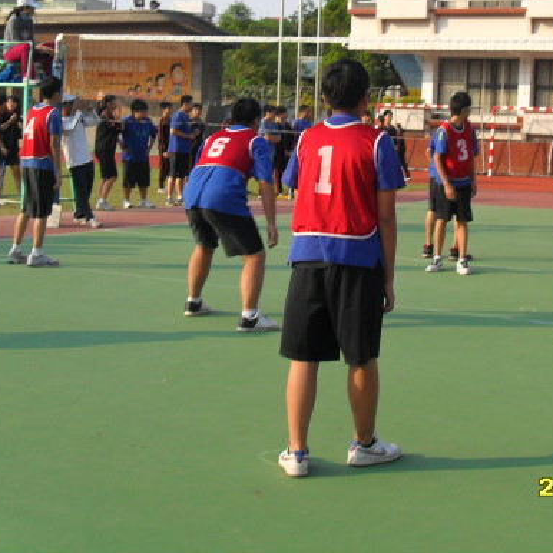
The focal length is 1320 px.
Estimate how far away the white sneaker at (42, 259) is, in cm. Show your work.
Opposite edges: (26, 261), (58, 261)
Physical span parallel to the image plane ≈ 29.3 cm
Apparent span = 58 - 26 = 32 px
Depth = focal length × physical span / apparent span = 1320 × 29.3 / 32 = 1208.6 cm
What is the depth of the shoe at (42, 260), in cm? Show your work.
Opposite edges: (26, 261), (58, 261)
Physical span parallel to the image plane ≈ 29.3 cm
Apparent span = 58 - 26 = 32 px
Depth = focal length × physical span / apparent span = 1320 × 29.3 / 32 = 1208.6 cm
